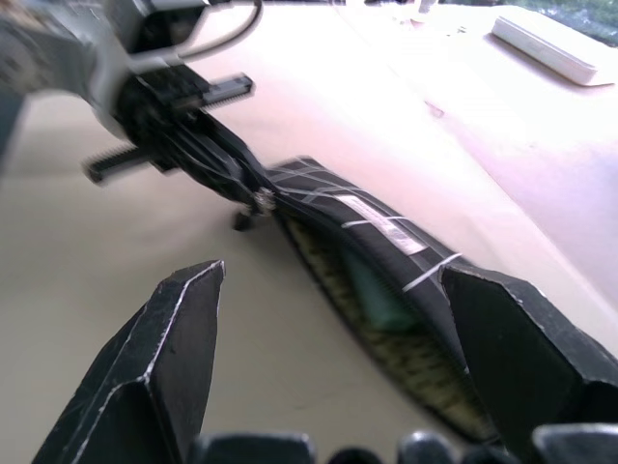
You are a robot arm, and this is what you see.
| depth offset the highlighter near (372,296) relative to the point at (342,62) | -25.7cm |
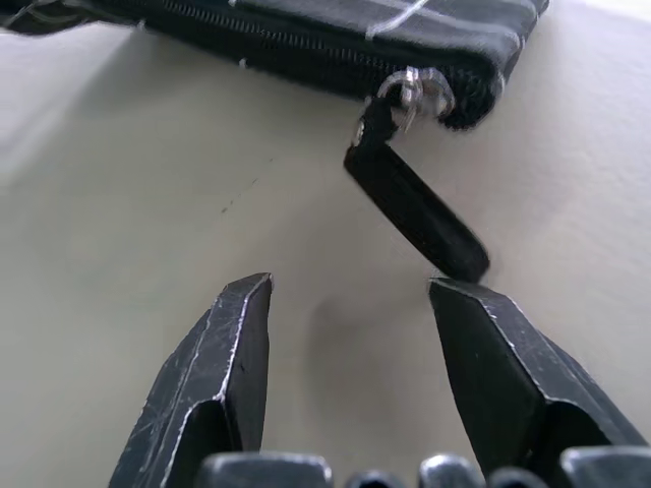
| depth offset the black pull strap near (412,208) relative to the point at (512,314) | 2.4cm |
